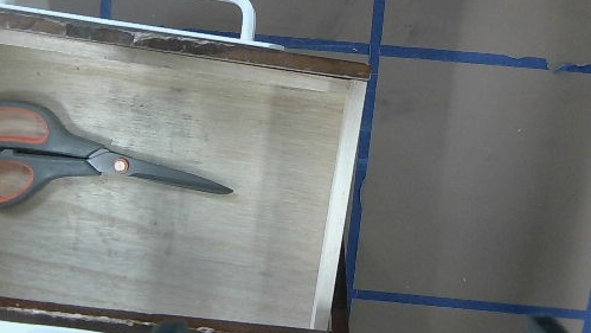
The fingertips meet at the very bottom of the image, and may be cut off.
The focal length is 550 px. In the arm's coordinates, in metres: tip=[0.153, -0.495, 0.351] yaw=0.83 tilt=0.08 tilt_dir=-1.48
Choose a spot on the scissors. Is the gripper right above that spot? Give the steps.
Scissors: pixel (40, 152)
Where the gripper would land: (345, 172)
Offset right in the image ≈ -0.209 m
Offset up in the image ≈ 0.014 m
Image right, in the arm's axes = (cos(yaw), sin(yaw)) = (cos(0.83), sin(0.83)) = (0.675, 0.738)
Image up, in the arm's axes = (-sin(yaw), cos(yaw)) = (-0.738, 0.675)
Move = offset right × image right + offset up × image up = -0.209 × (0.675, 0.738) + 0.014 × (-0.738, 0.675) = (-0.151, -0.145) m
Goal = tip + move = (0.153, -0.495) + (-0.151, -0.145) = (0.002, -0.640) m
Distance to move = √((-0.151)² + (-0.145)²) = 0.209 m
Lined up (within 0.02 m)? 0.209 ≥ 0.02, so no
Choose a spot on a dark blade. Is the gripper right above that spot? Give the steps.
Dark blade: pixel (109, 162)
Where the gripper would land: (345, 172)
Offset right in the image ≈ -0.163 m
Offset up in the image ≈ 0.004 m
Image right, in the arm's axes = (cos(yaw), sin(yaw)) = (cos(0.83), sin(0.83)) = (0.675, 0.738)
Image up, in the arm's axes = (-sin(yaw), cos(yaw)) = (-0.738, 0.675)
Move = offset right × image right + offset up × image up = -0.163 × (0.675, 0.738) + 0.004 × (-0.738, 0.675) = (-0.113, -0.118) m
Goal = tip + move = (0.153, -0.495) + (-0.113, -0.118) = (0.040, -0.613) m
Distance to move = √((-0.113)² + (-0.118)²) = 0.163 m
Lined up (within 0.02 m)? 0.163 ≥ 0.02, so no
